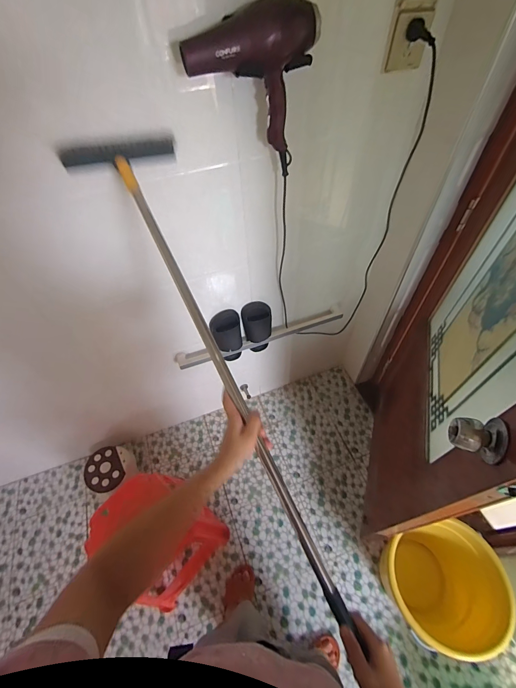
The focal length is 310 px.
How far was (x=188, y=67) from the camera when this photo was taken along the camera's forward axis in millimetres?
516

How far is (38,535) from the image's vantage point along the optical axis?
1358mm

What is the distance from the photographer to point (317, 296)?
1.204m

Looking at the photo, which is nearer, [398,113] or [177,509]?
[177,509]

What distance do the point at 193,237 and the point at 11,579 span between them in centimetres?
161.0

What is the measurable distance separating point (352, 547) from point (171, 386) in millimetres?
1095

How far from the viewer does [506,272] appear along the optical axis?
1.987 feet

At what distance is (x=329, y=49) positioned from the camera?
0.990m

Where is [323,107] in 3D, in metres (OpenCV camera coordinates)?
(0.227, -0.814, 1.053)

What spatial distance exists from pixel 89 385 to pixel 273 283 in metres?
1.074

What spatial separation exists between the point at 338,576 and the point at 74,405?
140.1 centimetres

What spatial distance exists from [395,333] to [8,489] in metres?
1.940

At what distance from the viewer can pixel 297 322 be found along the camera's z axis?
1246 mm

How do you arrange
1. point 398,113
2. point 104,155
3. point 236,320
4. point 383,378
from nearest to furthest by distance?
point 104,155
point 398,113
point 236,320
point 383,378

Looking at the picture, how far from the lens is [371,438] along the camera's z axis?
150.4cm

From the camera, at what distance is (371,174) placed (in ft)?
2.927

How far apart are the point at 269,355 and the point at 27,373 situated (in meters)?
1.108

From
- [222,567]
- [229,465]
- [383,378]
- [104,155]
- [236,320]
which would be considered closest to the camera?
[229,465]

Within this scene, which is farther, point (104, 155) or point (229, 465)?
point (104, 155)

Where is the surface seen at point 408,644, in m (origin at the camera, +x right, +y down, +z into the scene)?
(0.532, 1.061, 1.078)

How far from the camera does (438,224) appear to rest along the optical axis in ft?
3.102

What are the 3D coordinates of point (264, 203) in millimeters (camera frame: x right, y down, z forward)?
(18, -378, 819)
